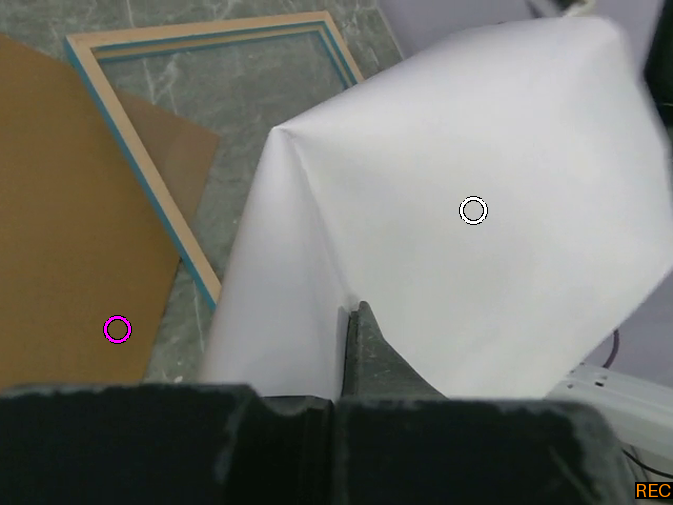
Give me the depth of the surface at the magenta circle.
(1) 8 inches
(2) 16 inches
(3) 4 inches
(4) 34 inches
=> 2
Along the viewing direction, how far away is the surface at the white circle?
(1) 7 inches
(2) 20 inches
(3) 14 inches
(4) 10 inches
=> 1
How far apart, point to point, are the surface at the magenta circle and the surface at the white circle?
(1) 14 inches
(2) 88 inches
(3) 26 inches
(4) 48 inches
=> 1
